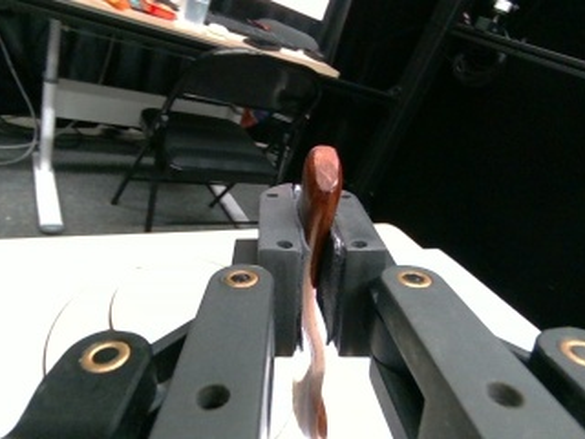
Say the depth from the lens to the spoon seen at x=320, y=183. 3.5 in
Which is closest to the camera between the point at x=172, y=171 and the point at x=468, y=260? the point at x=172, y=171
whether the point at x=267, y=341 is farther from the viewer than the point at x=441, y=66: no
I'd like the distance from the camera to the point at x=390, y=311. 2.8 in
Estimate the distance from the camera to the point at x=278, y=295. 3.3 in
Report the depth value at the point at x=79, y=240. 16.1 in
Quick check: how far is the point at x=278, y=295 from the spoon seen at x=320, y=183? 1.0 in
